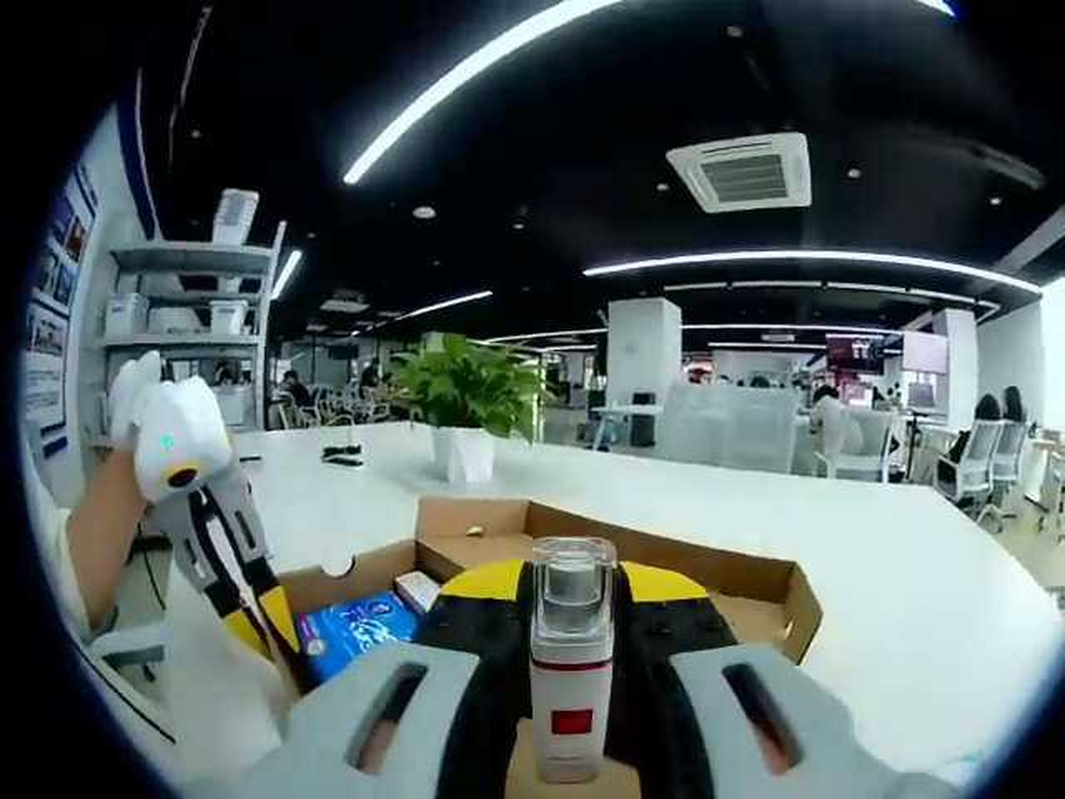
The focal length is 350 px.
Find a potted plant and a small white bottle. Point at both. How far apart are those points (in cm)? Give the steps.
Potted plant: at (458, 392), depth ~ 70.0 cm
Small white bottle: at (569, 708), depth ~ 9.0 cm
Difference in the image plane ~ 25.4 cm
Depth difference = 70.0 - 9.0 = 61.0 cm
Distance = sqrt(difference in the image plane**2 + depth difference**2) = sqrt(25.4**2 + 61.0**2) = 66.1 cm
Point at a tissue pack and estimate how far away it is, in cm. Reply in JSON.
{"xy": [353, 625], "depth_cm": 17.8}
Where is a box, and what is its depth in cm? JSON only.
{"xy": [733, 583], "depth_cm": 25.3}
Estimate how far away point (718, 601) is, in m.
0.239
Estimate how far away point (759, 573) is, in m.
0.243
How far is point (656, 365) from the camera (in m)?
5.324
